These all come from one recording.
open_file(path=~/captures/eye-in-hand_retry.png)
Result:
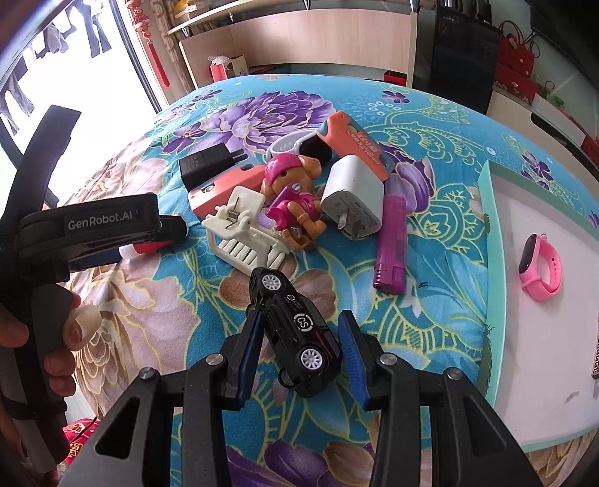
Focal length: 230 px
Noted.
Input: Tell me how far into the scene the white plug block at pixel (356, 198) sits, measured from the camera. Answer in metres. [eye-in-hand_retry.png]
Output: Somewhere near 0.132 metres.
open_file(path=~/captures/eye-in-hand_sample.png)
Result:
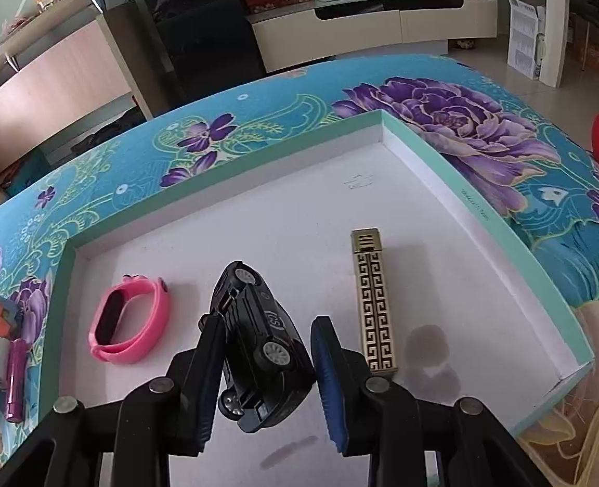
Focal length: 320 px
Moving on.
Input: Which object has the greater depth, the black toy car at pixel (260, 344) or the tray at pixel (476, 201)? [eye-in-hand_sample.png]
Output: That's the tray.
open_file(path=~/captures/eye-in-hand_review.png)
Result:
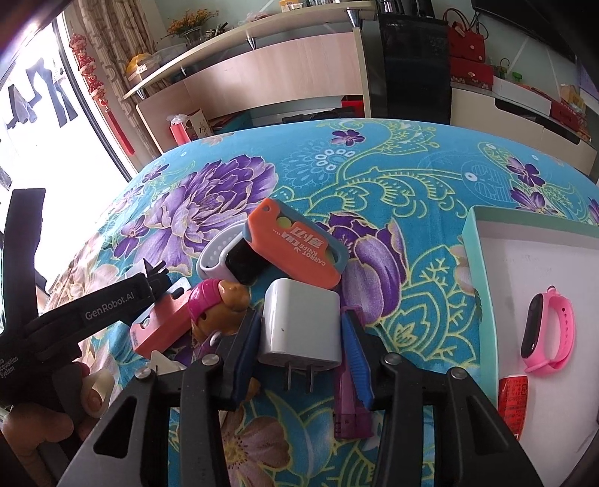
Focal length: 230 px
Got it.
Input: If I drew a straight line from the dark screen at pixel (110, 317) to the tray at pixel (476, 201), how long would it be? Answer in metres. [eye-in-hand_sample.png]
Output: Roughly 0.244 metres.
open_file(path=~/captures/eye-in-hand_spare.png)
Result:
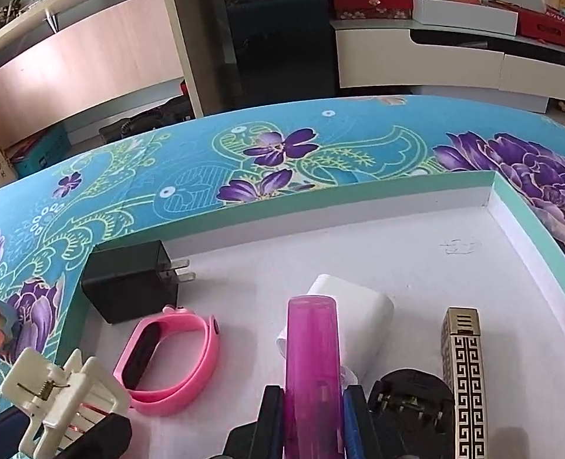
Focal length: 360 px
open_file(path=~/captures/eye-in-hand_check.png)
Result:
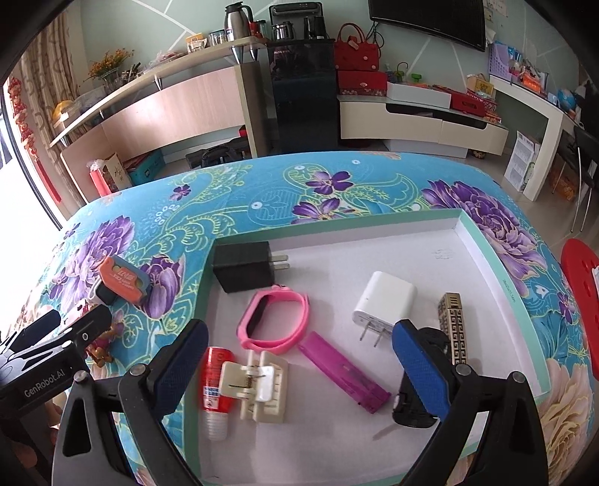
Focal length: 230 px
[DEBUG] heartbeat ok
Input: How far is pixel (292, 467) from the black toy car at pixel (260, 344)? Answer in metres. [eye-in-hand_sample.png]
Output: 0.077 metres
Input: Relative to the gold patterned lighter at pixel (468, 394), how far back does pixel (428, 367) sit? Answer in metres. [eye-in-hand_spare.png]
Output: Roughly 0.034 metres.
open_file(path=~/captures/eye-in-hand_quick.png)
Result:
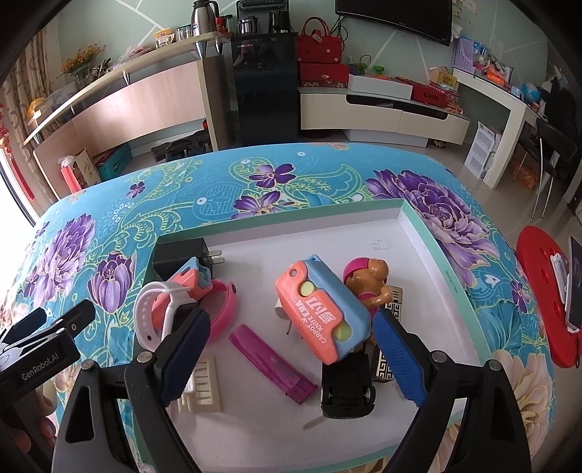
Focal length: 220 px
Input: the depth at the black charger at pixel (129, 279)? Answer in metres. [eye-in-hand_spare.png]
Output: The black charger at pixel (129, 279) sits about 0.192 metres away.
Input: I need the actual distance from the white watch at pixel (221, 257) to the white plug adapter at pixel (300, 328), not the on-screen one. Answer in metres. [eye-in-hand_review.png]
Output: They're about 0.078 metres apart.
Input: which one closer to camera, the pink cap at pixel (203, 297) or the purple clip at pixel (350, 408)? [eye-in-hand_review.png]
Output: Pretty sure it's the purple clip.
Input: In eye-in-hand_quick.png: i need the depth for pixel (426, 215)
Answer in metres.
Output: 0.258 metres.
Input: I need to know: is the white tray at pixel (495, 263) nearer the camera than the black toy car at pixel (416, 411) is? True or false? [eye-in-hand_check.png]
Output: False
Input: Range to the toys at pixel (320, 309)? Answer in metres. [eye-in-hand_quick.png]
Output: 0.135 metres.
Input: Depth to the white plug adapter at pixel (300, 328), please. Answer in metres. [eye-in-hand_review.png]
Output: It's about 0.106 metres away.
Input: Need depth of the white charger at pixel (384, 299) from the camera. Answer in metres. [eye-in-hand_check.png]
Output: Somewhere near 0.165 metres.
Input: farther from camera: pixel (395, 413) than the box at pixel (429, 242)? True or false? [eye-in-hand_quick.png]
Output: False
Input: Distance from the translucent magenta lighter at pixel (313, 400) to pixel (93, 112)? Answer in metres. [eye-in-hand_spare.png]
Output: Close to 1.848 metres.
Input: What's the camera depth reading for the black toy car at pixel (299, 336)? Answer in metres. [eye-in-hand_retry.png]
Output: Somewhere near 0.101 metres.
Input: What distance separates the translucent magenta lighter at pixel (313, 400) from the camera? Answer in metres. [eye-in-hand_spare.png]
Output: It's 0.108 metres away.
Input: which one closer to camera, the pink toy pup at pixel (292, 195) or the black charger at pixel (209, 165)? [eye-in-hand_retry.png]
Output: I'd say the pink toy pup.
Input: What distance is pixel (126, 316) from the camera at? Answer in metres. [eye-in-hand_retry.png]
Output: 0.146 metres, roughly.
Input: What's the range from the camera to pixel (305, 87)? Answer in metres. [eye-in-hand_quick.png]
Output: 1.065 metres from the camera.
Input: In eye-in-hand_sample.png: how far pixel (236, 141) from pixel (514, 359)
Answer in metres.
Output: About 0.292 metres apart.
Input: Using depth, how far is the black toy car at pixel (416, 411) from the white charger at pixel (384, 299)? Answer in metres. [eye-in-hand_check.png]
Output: I get 0.088 metres.
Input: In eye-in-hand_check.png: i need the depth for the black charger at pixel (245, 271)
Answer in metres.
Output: It's roughly 0.198 metres from the lens.
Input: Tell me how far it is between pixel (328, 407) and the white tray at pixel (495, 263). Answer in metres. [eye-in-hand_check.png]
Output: Somewhere around 0.212 metres.
